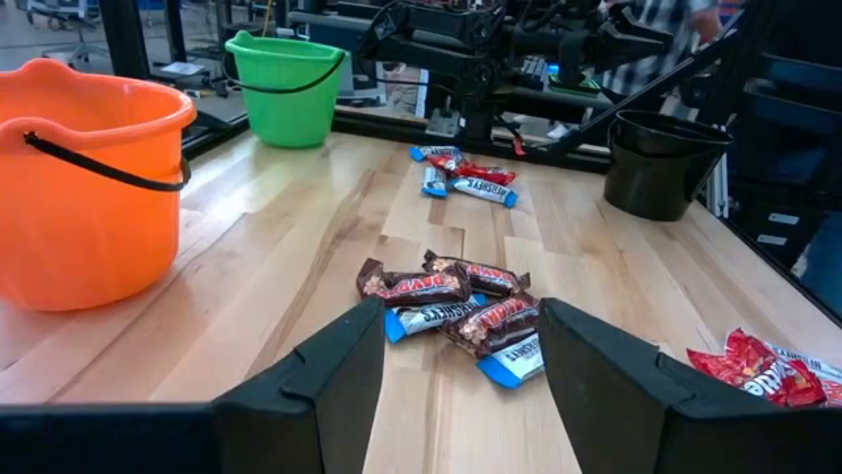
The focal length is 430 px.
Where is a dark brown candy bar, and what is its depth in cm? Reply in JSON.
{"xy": [440, 287], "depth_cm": 34.6}
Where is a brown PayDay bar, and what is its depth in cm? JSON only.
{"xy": [497, 324], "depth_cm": 30.9}
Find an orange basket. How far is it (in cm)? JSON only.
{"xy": [95, 171], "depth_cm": 22.8}
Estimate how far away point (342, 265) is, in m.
0.379
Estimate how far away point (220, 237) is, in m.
0.392
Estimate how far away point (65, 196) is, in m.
0.235
